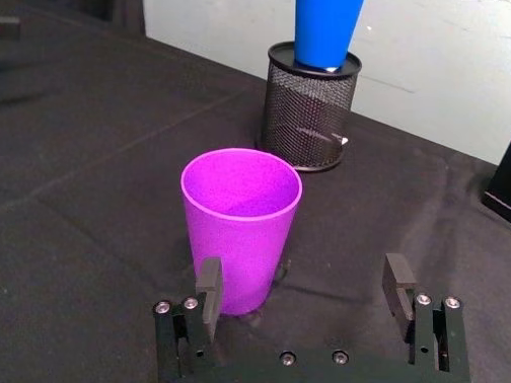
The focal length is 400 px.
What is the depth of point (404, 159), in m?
0.42
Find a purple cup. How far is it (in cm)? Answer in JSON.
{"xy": [241, 193], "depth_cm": 25.1}
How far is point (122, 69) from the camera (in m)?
0.53
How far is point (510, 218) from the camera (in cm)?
34.6
